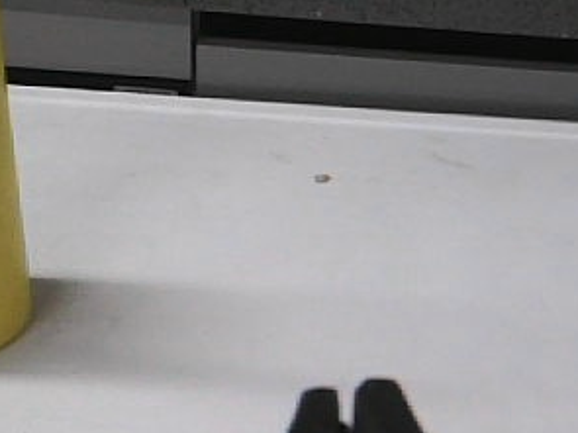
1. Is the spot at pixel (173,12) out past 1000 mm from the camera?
No.
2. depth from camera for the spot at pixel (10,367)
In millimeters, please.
377 mm, roughly.
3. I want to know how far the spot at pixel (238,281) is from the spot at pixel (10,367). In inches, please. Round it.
Close to 4 in.
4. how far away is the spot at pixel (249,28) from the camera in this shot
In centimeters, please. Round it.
Depth: 60 cm.
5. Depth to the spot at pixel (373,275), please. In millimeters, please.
About 441 mm from the camera.
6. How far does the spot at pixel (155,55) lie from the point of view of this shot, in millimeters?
Close to 592 mm.
